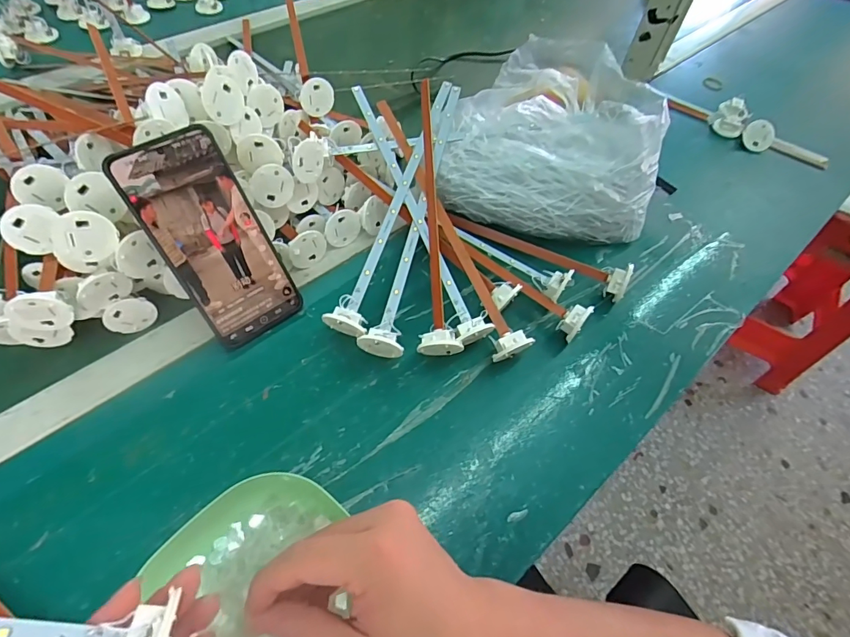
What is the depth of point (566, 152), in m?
0.435
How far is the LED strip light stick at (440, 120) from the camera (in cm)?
42.2
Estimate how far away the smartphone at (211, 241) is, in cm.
35.8
